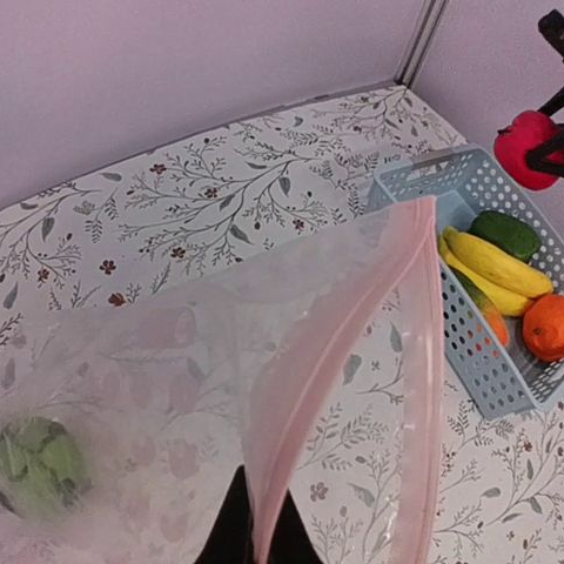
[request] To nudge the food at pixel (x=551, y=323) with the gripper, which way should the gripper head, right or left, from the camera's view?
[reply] Right.
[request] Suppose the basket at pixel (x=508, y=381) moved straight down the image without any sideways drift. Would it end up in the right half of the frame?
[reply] Yes.
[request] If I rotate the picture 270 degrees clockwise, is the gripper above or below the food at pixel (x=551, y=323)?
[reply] Below.
